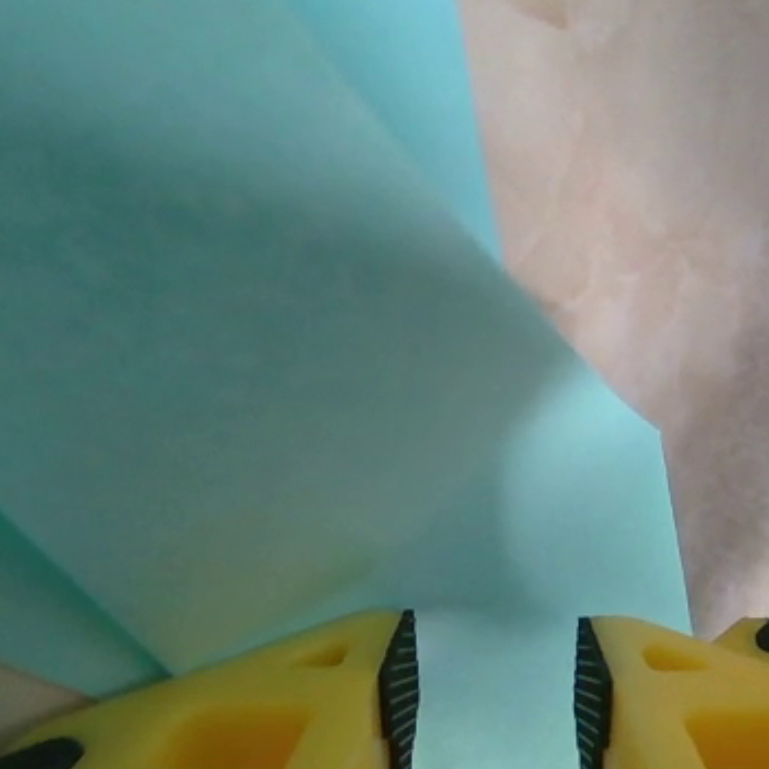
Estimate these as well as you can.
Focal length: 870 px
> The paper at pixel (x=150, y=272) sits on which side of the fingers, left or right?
Left
